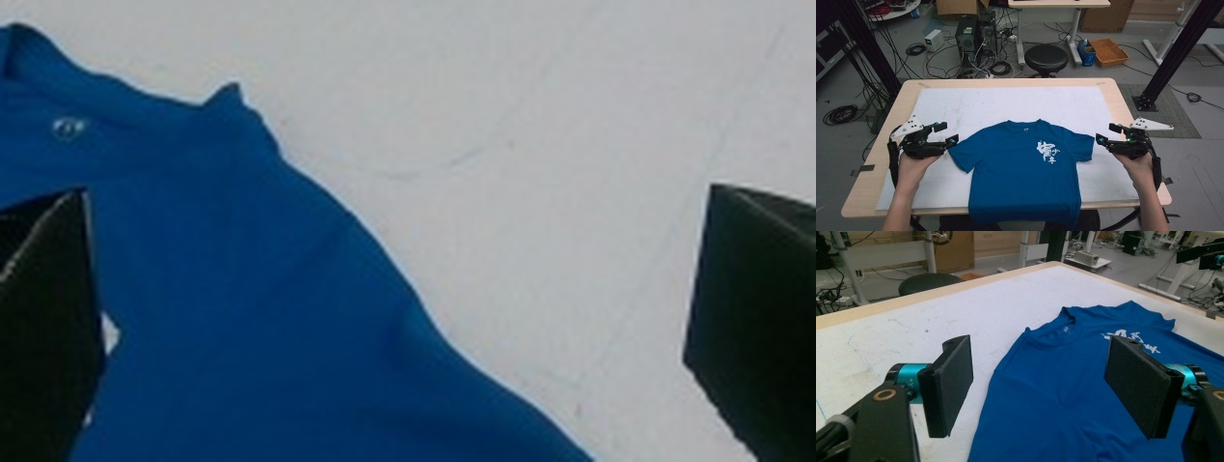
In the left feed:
Q1. Need to know if the sleeve at (x=343, y=440) is further from the camera than the spot at (x=669, y=232).
A1. No.

Q2. How far back from the lens is the spot at (x=64, y=92)? Roughly is fine. Spell it out.
A2. Thirty-five centimetres.

Q3. What's the depth to the spot at (x=421, y=413)? Roughly is fine. Spell it out.
A3. Twenty-two centimetres.

Q4. How far back from the lens is the spot at (x=264, y=159)? Roughly is fine. Spell it out.
A4. Twenty-nine centimetres.

Q5. In the actual world, the sleeve at (x=343, y=440) is how far from the spot at (x=421, y=413)? Roughly is fine. Spell it out.
A5. Two centimetres.

